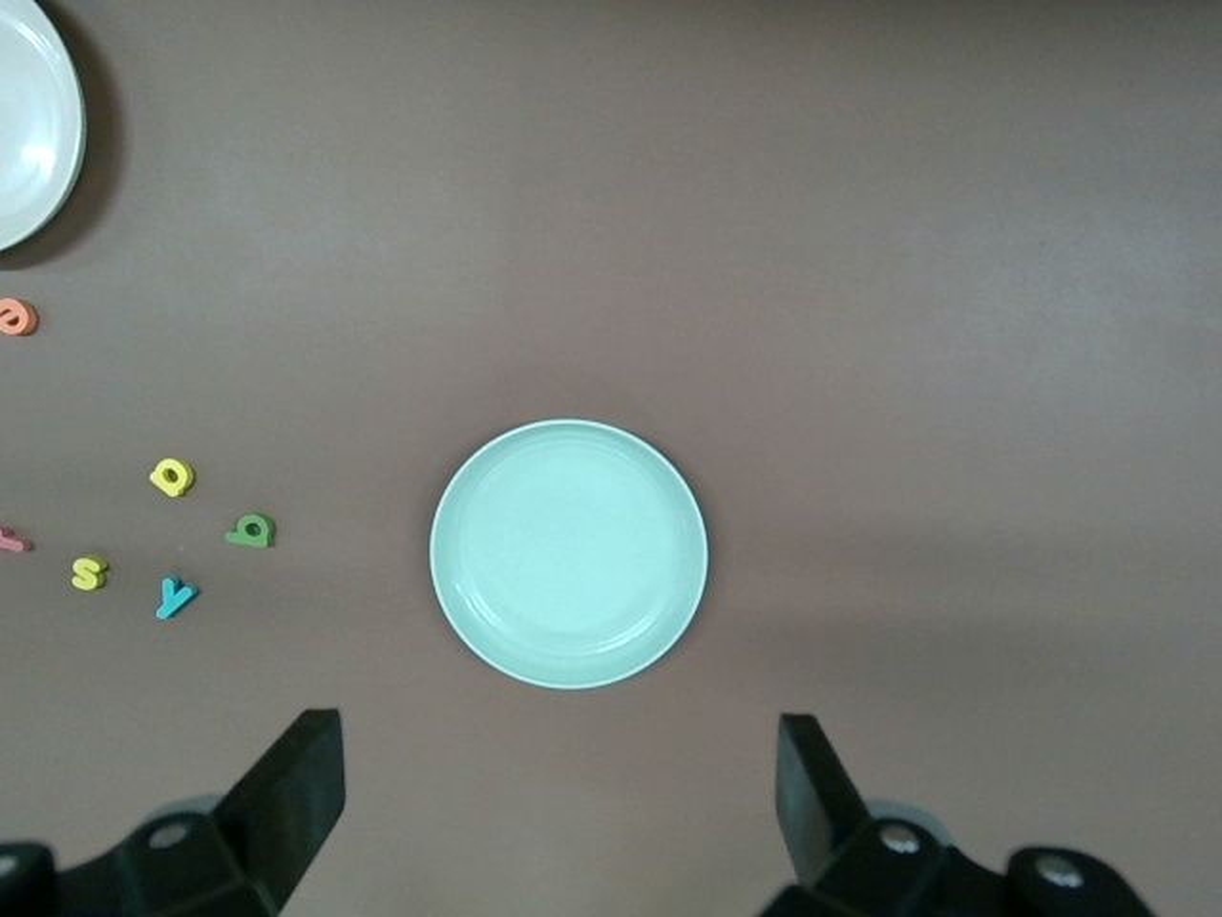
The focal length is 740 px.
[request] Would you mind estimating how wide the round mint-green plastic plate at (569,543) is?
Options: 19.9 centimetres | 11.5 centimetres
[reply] 19.9 centimetres
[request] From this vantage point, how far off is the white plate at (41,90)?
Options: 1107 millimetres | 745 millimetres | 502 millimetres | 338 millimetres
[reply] 502 millimetres
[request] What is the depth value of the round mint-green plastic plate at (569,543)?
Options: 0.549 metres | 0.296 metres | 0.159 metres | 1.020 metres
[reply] 0.549 metres
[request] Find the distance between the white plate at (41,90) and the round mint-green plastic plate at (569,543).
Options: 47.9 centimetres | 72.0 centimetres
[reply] 47.9 centimetres
